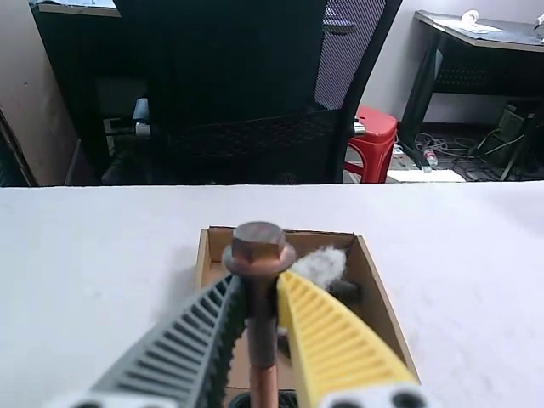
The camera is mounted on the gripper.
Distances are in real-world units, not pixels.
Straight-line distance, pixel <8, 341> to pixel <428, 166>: seventy inches.
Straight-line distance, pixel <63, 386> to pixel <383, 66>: eighty inches.
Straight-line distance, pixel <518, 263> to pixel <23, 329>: eighteen inches.
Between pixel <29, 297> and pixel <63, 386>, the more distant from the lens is pixel <29, 297>.
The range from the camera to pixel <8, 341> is twelve inches.
